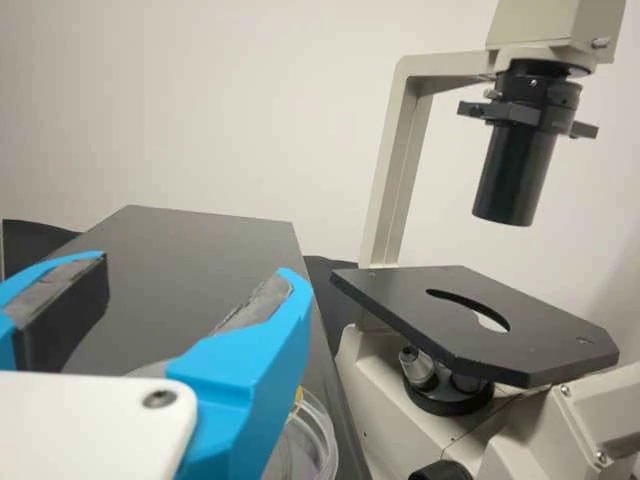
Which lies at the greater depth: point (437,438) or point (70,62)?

Point (70,62).

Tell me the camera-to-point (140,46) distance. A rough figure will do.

Approx. 94 centimeters.

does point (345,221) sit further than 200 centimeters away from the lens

No.

